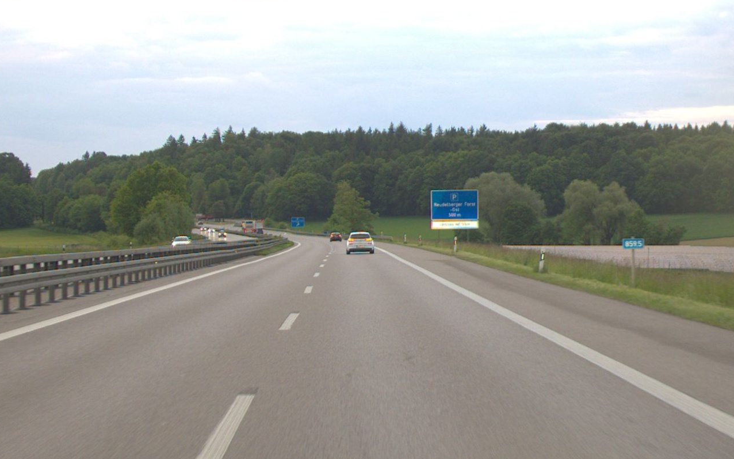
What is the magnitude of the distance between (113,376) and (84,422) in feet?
16.0

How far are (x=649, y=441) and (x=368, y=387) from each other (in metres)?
5.27

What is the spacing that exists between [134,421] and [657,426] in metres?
4.29

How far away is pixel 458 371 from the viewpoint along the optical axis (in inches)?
863

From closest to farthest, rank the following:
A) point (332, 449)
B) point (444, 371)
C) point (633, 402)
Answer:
point (332, 449)
point (633, 402)
point (444, 371)

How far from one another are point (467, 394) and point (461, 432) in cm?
342

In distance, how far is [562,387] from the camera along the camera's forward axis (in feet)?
64.3

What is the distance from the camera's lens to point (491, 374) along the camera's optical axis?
21373 millimetres

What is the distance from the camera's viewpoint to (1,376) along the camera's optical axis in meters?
21.0

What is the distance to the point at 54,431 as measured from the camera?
15526mm

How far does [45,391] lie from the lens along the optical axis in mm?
18992

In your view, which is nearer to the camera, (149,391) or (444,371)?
(149,391)

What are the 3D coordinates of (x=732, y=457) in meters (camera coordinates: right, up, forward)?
(2.53, -1.57, 13.59)

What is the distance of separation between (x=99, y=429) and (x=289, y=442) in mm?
1773

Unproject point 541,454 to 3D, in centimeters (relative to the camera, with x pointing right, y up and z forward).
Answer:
(123, -157, 1387)

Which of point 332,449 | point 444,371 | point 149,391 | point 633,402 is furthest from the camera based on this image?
point 444,371

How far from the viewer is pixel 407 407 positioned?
57.8 feet

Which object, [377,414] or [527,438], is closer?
[527,438]

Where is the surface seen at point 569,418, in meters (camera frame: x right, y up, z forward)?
(1.70, -1.57, 16.52)

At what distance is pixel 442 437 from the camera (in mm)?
15012

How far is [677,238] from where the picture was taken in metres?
51.9

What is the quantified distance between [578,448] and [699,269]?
36340 millimetres
